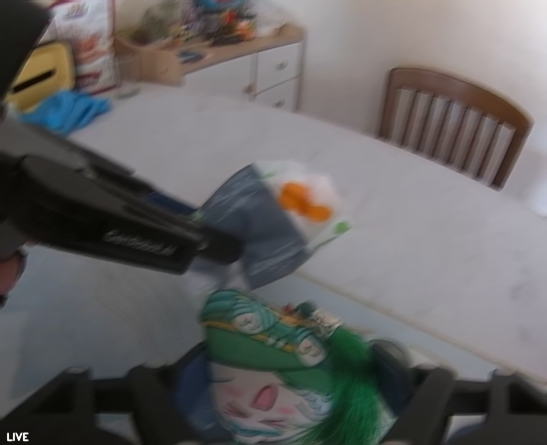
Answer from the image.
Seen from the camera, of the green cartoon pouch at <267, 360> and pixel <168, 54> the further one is pixel <168, 54>.
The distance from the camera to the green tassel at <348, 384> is 116 millimeters.
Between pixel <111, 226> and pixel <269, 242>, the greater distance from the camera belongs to pixel <269, 242>.
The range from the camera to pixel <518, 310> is 273 millimeters.
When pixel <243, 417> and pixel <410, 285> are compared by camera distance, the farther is pixel <410, 285>.
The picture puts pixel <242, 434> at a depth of 116 millimeters.
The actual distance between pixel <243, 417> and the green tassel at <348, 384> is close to 41 millimeters.
